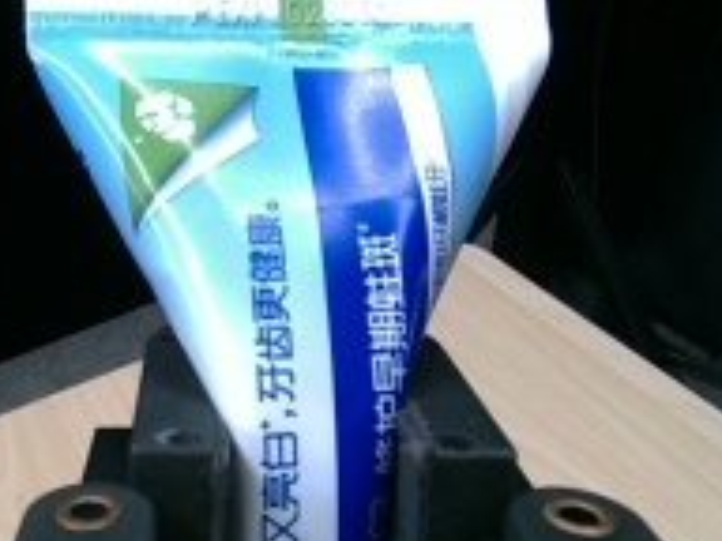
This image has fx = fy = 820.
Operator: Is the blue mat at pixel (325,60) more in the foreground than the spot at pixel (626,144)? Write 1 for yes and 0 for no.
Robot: I don't see the blue mat anywhere in the frame.
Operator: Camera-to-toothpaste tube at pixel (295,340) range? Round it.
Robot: Estimated at 0.08 metres.
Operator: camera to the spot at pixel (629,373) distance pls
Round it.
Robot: Its depth is about 0.49 metres.
